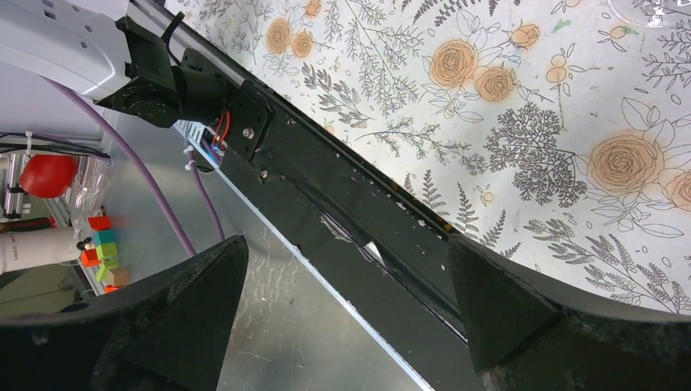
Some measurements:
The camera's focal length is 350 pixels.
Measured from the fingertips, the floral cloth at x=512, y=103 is 20.2 centimetres away.
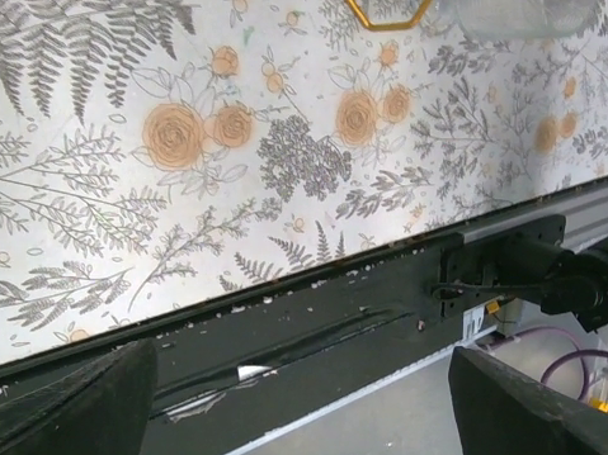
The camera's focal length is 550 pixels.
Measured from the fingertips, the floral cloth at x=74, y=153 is 22.6 centimetres away.
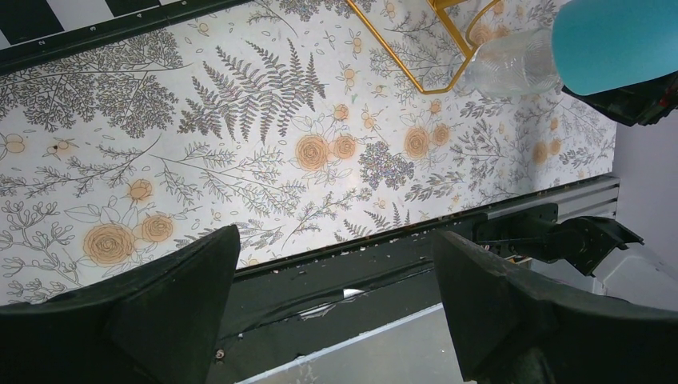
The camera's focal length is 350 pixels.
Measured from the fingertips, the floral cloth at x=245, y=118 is 23.9 centimetres away.
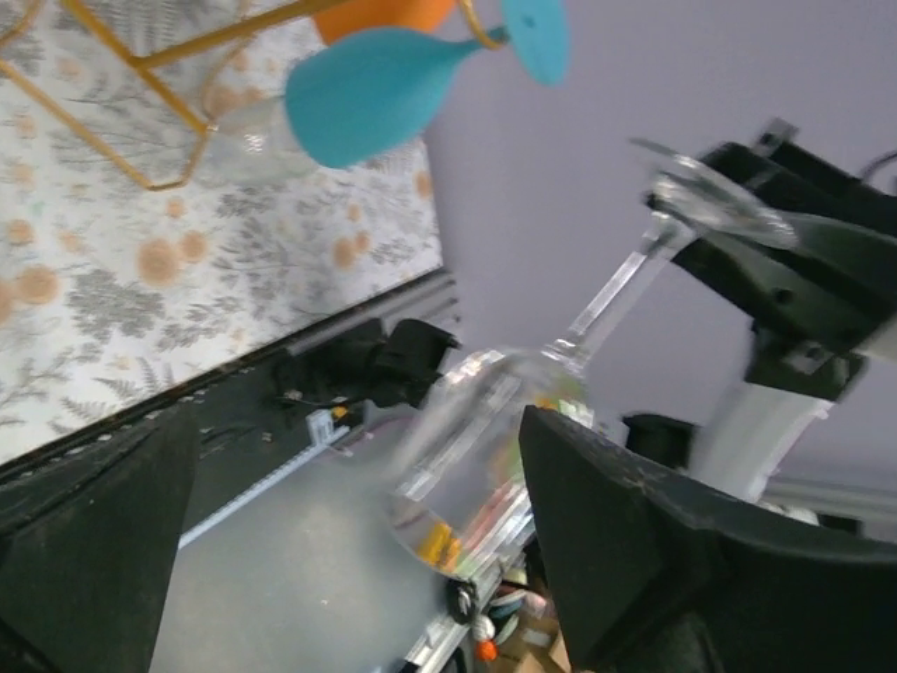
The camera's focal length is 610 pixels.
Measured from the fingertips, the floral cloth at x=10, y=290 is 38.3 centimetres away.
